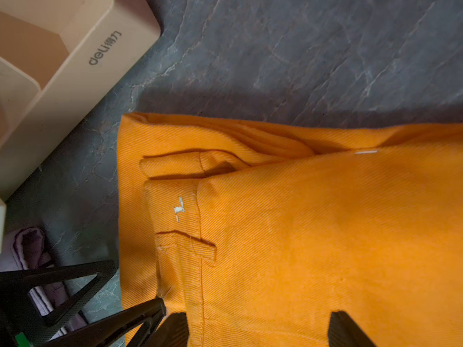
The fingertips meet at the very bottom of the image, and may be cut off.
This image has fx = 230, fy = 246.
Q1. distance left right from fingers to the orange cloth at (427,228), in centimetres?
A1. Laterally, the orange cloth at (427,228) lies away from the gripper tips by 10 centimetres to the right.

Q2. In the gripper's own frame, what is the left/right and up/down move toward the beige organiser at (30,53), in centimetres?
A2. The alignment correction needed for the beige organiser at (30,53) in the tool frame is 16 centimetres to the left and 10 centimetres up.

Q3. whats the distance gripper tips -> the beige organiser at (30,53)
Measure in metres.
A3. The gap from the gripper tips to the beige organiser at (30,53) is around 0.23 metres.

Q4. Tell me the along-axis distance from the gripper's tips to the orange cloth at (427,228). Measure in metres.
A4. The orange cloth at (427,228) lies ahead of the gripper tips, along the gripper axis, by 0.05 metres.

